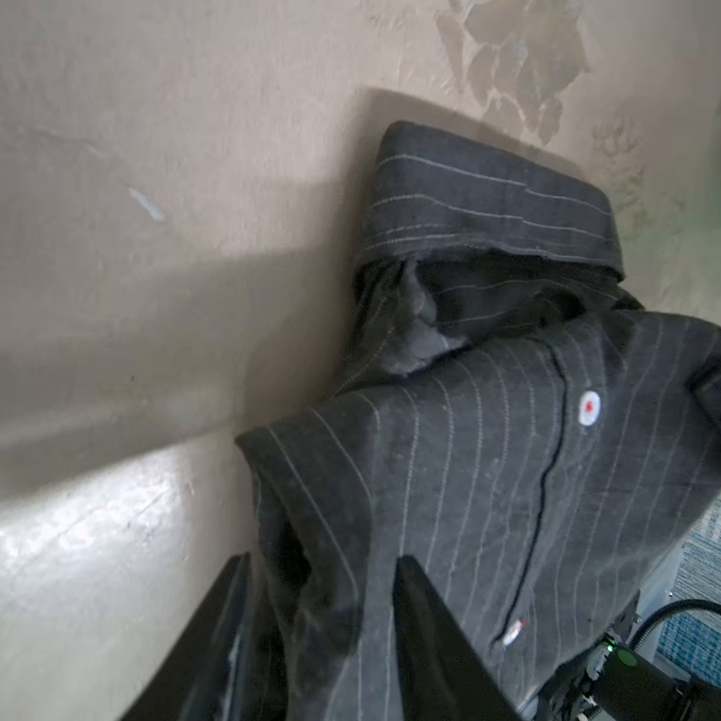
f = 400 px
<question>How should the jaws travel relative to themselves to get to the collar seen at (486,206)? Round it.</question>
<answer>6 cm to the right, 7 cm up, 8 cm forward</answer>
<question>How far do the fingertips need to slide left or right to match up with the grey pinstripe shirt seen at (486,468)? Round it.</question>
<answer>5 cm to the right</answer>
<question>what correction lines the end effector up with the white button seen at (588,408)? horizontal and vertical
Round it.</question>
<answer>10 cm to the right, 0 cm up</answer>
<question>In the approach direction, what's the distance between the fingertips and the grey pinstripe shirt seen at (486,468)? Round it.</question>
<answer>about 3 cm</answer>
